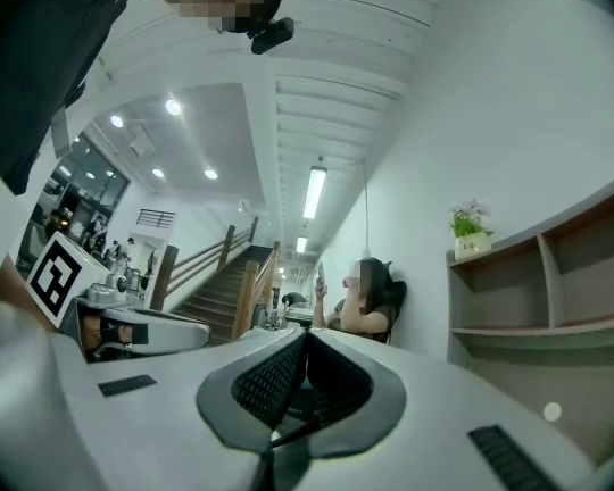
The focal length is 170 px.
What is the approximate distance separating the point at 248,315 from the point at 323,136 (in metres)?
2.512

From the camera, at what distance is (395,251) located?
1083 millimetres

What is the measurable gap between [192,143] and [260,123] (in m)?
1.453

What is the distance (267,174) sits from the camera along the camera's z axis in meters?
2.289

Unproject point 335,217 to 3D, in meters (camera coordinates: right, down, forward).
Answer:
(0.581, -0.557, 3.372)

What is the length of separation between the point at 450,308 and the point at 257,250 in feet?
11.990

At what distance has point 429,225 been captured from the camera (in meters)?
0.769

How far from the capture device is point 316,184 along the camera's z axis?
82.53 inches

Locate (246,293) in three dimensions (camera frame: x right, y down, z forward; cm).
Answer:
(-82.5, 65.9, 222.2)

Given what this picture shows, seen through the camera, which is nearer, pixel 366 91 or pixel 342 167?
pixel 366 91

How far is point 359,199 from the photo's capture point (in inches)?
80.56

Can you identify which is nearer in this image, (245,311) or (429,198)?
(429,198)

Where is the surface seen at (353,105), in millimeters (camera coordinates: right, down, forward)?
(461, -1415, 1400)

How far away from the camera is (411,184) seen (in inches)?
38.33

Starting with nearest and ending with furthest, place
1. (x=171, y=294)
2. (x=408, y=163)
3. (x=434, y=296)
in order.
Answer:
1. (x=434, y=296)
2. (x=408, y=163)
3. (x=171, y=294)

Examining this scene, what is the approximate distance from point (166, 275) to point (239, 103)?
101.36 inches

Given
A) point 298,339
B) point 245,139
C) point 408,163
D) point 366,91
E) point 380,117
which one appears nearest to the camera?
point 298,339

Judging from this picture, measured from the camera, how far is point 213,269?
323.8 cm

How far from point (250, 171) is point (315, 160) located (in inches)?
45.35

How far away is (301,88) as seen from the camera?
1.292 metres

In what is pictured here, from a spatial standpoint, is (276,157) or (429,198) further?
(276,157)

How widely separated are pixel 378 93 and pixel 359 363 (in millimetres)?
2011

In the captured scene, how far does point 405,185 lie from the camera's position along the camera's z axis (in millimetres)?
1046
